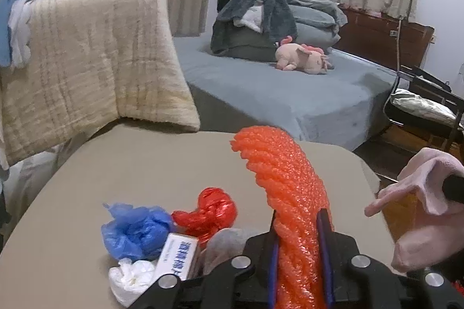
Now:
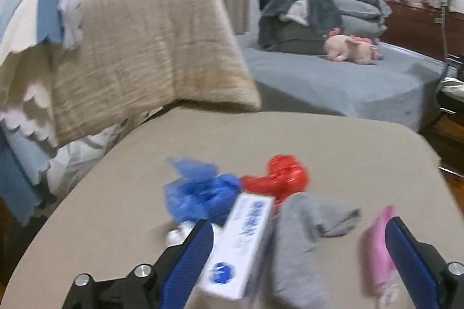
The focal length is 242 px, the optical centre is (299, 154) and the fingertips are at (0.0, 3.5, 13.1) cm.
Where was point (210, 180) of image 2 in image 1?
[142, 221]
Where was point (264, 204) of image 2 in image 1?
[188, 247]
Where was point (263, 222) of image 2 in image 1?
[187, 264]
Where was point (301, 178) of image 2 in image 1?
[230, 212]
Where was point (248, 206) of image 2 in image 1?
[175, 248]
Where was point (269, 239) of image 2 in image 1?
[196, 275]
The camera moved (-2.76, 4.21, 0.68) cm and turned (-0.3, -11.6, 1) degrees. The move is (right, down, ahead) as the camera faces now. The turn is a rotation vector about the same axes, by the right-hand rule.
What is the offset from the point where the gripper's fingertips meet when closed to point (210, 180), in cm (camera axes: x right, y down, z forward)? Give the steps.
Match in image 1: (142, 221)
Lens distortion: too large to triangulate
Depth ≈ 21.6 cm
Right of the camera ≈ -8.4 cm
Down from the camera ≈ 2.5 cm
From the fingertips = (right, down, depth) - fingertips = (-8.4, 2.5, 21.6) - (0.0, 3.5, 13.1) = (-8.4, -1.0, 8.5) cm
Would closing now pinch that exact spot? no
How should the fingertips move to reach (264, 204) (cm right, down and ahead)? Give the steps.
Match in image 1: (188, 247)
Lens distortion: too large to triangulate
Depth ≈ 20.6 cm
Right of the camera ≈ -3.1 cm
Down from the camera ≈ 4.4 cm
From the fingertips = (right, down, depth) - fingertips = (-3.1, 4.4, 20.6) - (0.0, 3.5, 13.1) = (-3.1, 0.9, 7.5) cm
Would closing now pinch that exact spot? no
